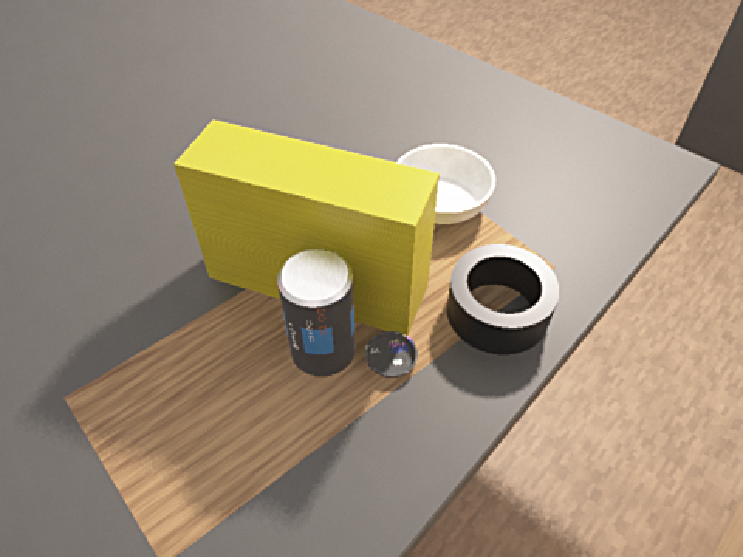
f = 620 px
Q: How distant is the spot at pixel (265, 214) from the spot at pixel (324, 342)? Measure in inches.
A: 5.2
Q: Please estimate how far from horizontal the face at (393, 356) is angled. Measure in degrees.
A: 0
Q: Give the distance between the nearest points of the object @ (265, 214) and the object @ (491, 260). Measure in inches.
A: 1.0
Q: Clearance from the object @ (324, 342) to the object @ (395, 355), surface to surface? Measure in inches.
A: 0.4
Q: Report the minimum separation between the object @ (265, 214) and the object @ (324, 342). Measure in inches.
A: 0.5
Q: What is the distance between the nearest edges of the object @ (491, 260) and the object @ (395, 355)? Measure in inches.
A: 1.9
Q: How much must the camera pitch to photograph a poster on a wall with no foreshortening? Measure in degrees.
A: 50
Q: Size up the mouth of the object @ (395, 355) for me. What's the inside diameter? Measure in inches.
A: 1.9
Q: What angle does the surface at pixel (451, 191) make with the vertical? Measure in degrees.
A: 90
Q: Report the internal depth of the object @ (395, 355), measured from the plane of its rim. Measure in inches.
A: 0.3
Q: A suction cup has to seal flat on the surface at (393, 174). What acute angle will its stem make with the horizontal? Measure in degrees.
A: 90
